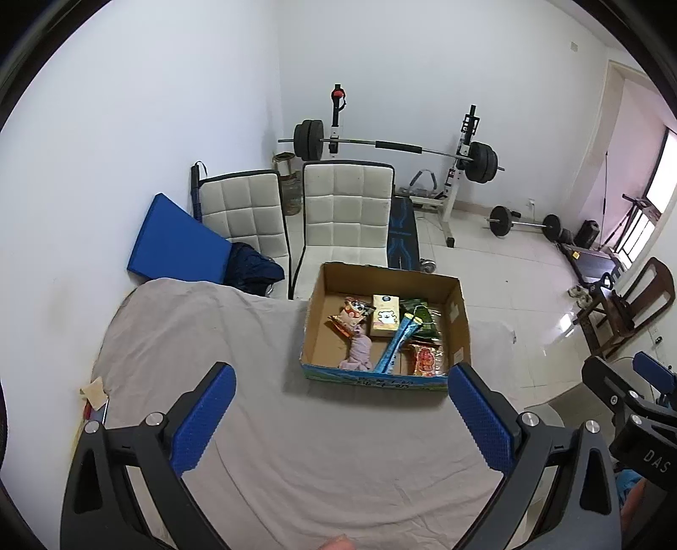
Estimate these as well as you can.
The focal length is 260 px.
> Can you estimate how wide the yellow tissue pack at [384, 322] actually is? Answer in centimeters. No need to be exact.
about 6 cm
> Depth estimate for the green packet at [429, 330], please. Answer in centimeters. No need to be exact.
about 55 cm
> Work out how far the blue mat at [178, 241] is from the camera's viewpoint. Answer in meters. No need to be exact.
about 0.79 m
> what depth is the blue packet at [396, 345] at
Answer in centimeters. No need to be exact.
about 53 cm
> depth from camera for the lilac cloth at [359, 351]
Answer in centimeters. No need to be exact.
about 52 cm
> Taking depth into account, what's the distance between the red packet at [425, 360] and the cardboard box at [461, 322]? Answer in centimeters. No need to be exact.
about 11 cm
